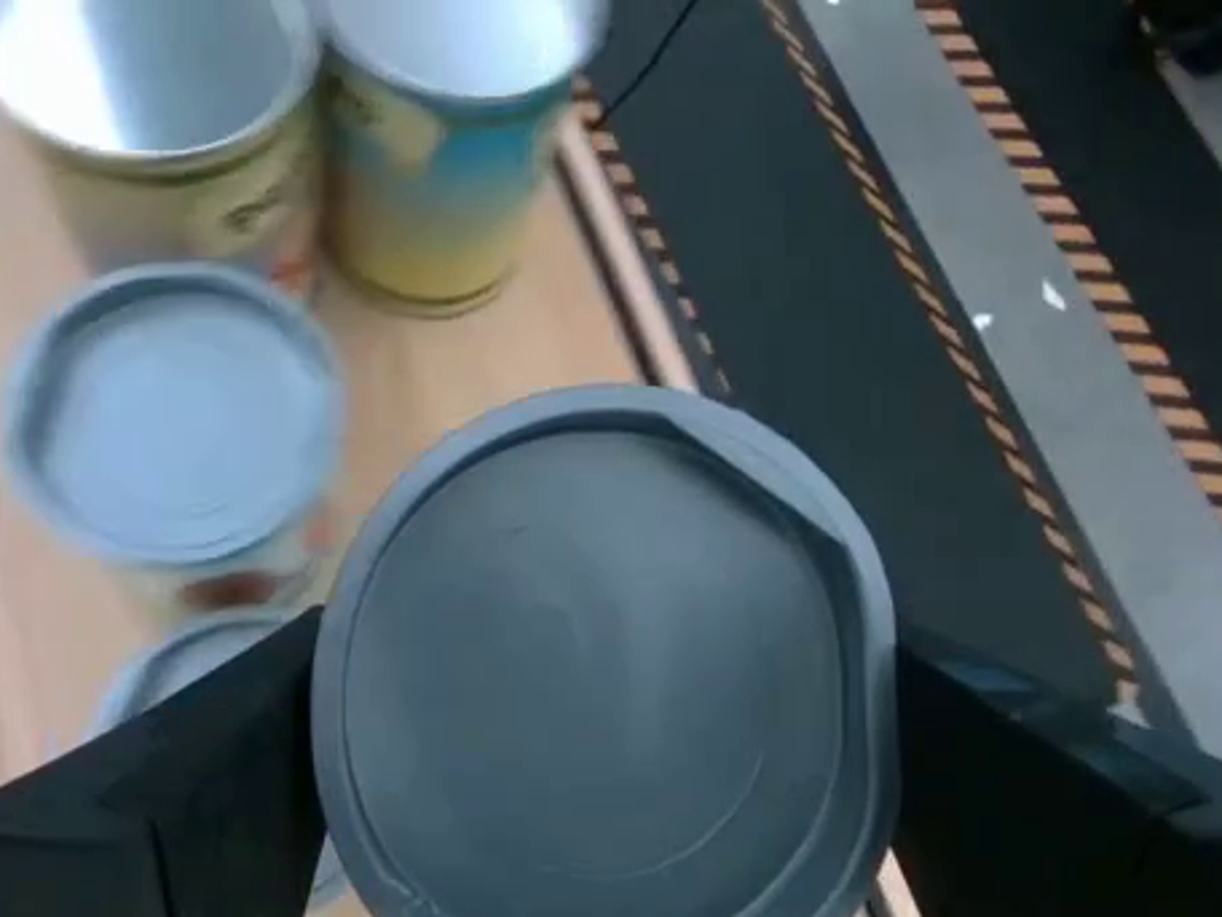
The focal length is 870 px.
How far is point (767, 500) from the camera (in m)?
0.094
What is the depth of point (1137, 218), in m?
1.558
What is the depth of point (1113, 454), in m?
1.375
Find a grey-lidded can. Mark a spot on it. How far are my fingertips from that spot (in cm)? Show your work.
Where the fingertips would meet: at (605, 635), depth ≈ 10.9 cm
Grey-lidded can: at (172, 403), depth ≈ 17.4 cm
Ahead = object depth - fingertip depth = 17.4 - 10.9 = 6.5 cm
Right of the fingertips ≈ -8.1 cm
Down from the fingertips ≈ -3.5 cm
Total distance = √(ahead² + right² + down²) = √(6.5² + (-8.1)² + (-3.5)²) = 11.0 cm
